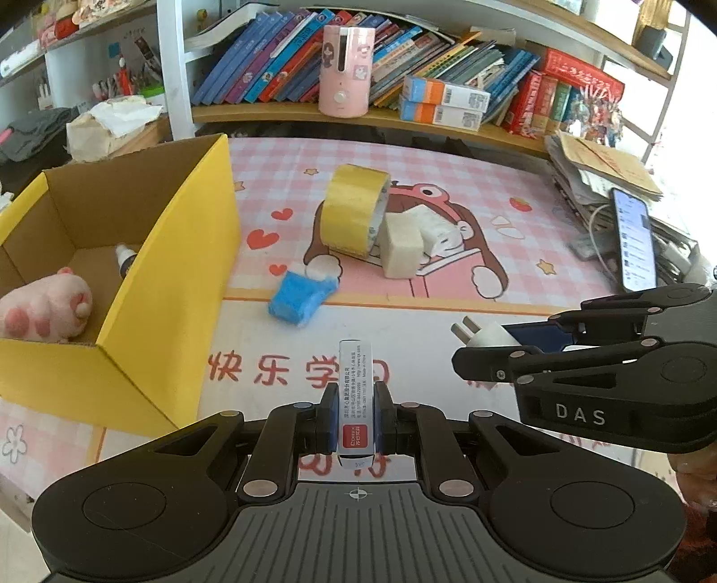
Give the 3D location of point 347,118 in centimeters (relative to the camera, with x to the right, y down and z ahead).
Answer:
(-2.2, -32.1, 49.6)

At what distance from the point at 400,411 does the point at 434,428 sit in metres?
0.019

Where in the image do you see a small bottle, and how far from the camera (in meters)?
[124,257], 0.258 meters

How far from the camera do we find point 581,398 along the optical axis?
8.9 centimetres

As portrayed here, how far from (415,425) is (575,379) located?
6.2 cm

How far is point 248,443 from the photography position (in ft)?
0.283

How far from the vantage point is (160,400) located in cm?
15.3

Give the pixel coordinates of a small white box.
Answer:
(356, 393)

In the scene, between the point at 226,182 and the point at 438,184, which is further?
the point at 438,184

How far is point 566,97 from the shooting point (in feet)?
1.682

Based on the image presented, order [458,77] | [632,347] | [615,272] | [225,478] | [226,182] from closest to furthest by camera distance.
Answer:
1. [225,478]
2. [632,347]
3. [226,182]
4. [615,272]
5. [458,77]

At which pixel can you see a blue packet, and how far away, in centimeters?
(300, 299), 26.3 centimeters

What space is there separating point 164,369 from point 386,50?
593 millimetres

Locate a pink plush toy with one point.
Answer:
(45, 309)

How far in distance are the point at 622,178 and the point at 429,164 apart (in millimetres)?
313

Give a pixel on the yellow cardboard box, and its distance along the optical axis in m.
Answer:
[179, 250], 0.181 m

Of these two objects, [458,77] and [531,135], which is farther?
[531,135]

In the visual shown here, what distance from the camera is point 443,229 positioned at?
0.325m

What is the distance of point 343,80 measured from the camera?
0.439 meters

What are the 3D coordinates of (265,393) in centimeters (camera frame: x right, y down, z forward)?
(-6.7, 6.0, 22.6)

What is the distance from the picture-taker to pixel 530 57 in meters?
0.440

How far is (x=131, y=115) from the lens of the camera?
33.4 centimetres
